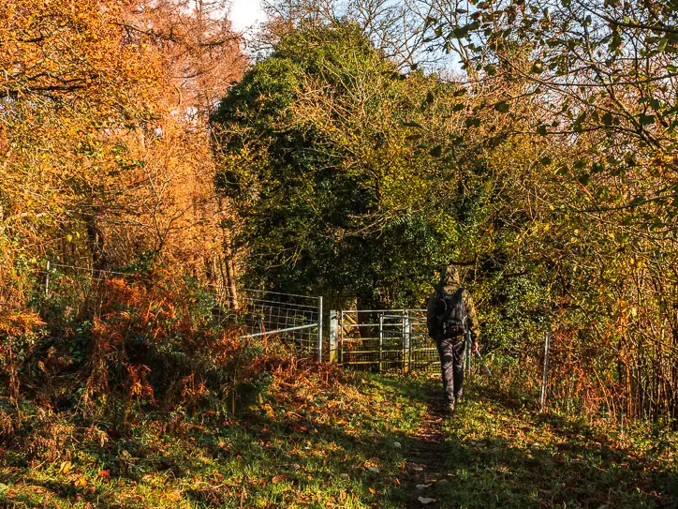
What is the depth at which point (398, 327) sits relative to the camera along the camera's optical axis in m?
15.2

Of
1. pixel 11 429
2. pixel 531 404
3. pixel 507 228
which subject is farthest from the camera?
pixel 507 228

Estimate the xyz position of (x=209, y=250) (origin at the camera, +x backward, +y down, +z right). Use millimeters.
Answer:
(-20655, -116, -4082)

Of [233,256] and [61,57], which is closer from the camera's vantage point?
[61,57]

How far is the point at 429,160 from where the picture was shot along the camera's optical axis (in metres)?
14.3

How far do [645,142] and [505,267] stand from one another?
9.90 meters

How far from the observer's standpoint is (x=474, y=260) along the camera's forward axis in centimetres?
1524

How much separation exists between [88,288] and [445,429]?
520 centimetres

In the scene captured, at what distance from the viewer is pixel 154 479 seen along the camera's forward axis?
5.90 m

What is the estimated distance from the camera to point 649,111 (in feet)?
23.8

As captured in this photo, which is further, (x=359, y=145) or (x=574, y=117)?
(x=359, y=145)

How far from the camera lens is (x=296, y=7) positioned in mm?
18354

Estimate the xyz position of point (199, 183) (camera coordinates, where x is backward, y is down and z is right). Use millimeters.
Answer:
(-21206, -2313, -4486)

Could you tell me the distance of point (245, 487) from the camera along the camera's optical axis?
5962mm

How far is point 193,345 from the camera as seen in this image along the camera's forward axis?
8271mm

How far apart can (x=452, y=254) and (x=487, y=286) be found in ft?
3.71

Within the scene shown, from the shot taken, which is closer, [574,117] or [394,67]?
[574,117]

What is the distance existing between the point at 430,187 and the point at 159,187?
24.2 feet

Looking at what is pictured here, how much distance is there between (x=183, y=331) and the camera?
8307 mm

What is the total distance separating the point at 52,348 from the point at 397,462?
4113mm

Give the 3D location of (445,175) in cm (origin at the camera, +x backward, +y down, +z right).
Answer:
(-1348, -168, 228)

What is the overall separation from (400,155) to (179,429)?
923cm

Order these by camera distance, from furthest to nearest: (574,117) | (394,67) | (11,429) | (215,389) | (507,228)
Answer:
(507,228) > (394,67) > (215,389) > (11,429) > (574,117)
